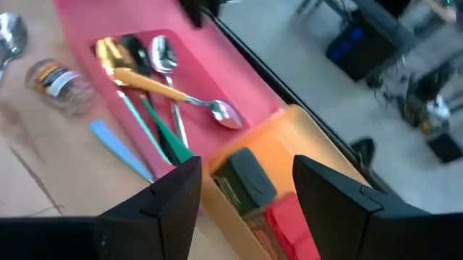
To grasp the small jar at (x=61, y=86), the gripper must open about 4 centimeters.
The z-distance from the camera to the small jar at (x=61, y=86) is 24 centimeters.
